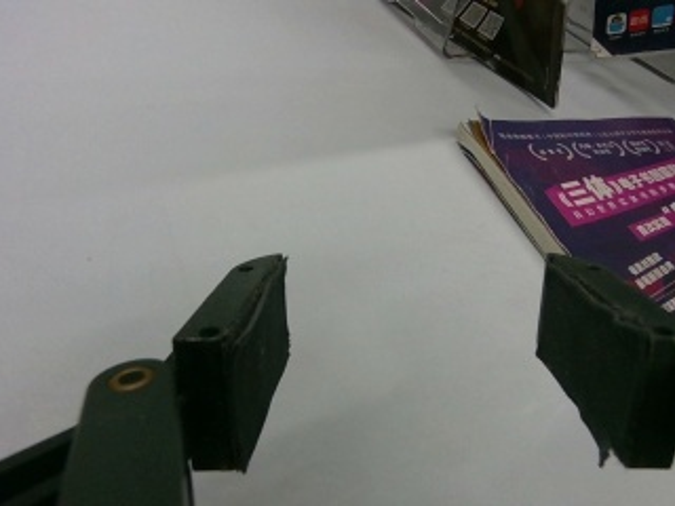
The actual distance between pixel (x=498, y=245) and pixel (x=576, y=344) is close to 131 millimeters.
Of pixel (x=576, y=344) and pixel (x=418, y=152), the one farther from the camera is pixel (x=418, y=152).
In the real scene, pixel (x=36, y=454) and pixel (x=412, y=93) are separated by 272 millimeters, point to point.
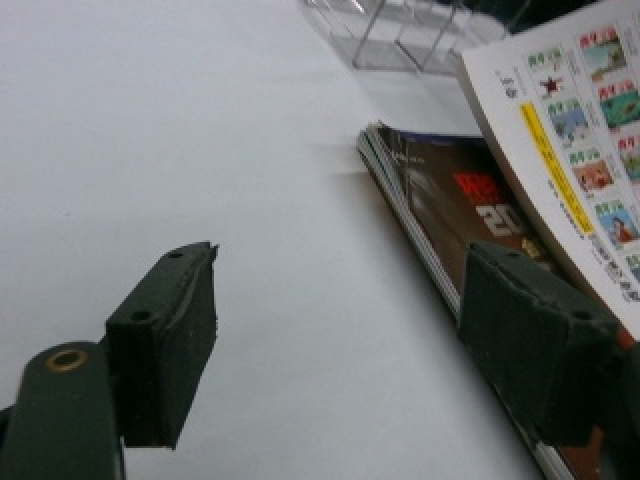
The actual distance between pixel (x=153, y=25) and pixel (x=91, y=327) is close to 232 millimeters.
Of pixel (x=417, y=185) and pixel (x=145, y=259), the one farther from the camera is pixel (x=417, y=185).
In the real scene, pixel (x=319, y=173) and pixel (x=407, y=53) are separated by 221 millimeters, point to point.
